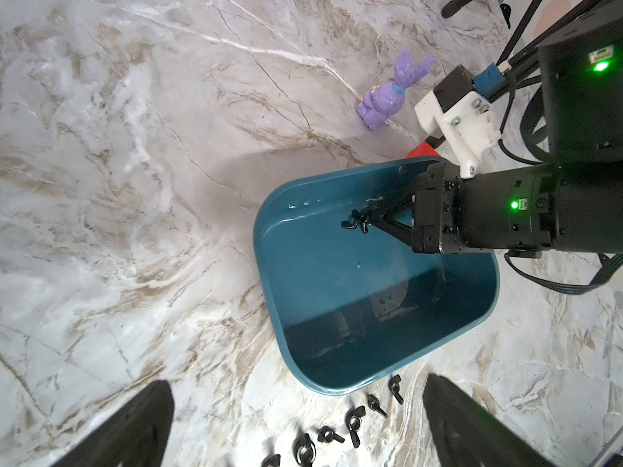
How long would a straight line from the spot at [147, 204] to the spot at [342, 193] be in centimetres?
approx. 18.4 cm
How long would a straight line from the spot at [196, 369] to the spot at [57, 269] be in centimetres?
approx. 13.4 cm
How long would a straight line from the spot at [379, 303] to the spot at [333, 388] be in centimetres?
approx. 11.9 cm
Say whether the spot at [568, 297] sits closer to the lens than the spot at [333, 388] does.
nope
